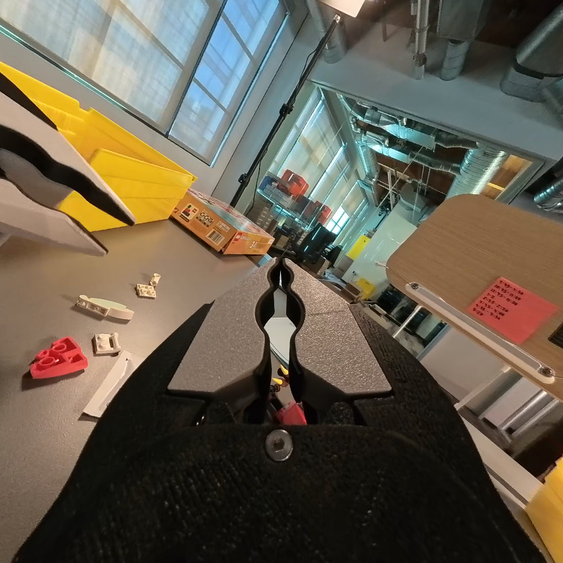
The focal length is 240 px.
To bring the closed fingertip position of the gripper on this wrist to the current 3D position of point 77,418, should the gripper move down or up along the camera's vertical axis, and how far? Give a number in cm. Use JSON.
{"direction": "down", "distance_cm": 8.6}

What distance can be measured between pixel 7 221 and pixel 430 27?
3.415 m

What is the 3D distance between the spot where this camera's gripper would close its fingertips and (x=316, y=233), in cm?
385.5

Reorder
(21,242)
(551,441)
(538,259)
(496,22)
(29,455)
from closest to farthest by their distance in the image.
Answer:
(29,455) → (21,242) → (538,259) → (551,441) → (496,22)

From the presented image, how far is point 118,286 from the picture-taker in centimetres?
22.9

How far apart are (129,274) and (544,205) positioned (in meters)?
3.933

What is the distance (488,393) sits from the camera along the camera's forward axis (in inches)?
125.94

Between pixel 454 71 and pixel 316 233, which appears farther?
pixel 316 233

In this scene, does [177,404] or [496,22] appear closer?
[177,404]

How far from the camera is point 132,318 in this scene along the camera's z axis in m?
0.207

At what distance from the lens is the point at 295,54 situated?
307.9 cm

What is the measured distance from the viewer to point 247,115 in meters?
3.301

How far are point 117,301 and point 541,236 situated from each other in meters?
0.600

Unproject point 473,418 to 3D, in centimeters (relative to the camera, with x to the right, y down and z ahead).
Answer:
(243.7, 174.3, 300.3)

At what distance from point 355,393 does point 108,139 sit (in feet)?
1.911

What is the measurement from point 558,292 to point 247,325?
1.632 ft

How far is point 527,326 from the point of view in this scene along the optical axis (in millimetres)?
349

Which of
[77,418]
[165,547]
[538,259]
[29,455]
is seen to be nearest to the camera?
[165,547]

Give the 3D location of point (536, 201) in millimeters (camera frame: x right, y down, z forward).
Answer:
(2833, -887, 2622)

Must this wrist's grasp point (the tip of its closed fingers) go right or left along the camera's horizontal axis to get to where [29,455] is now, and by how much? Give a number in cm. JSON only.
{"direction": "left", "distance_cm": 11.1}

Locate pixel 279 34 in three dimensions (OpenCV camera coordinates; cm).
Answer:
(-2.4, -308.8, 295.2)

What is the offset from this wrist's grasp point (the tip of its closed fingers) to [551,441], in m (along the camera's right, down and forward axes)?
(2.201, 1.314, 1.771)

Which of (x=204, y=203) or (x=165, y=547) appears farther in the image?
(x=204, y=203)

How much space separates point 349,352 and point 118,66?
325.7 cm

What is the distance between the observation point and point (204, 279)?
34.9 centimetres

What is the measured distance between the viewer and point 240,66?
9.604 ft

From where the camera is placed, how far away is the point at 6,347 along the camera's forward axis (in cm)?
13.3
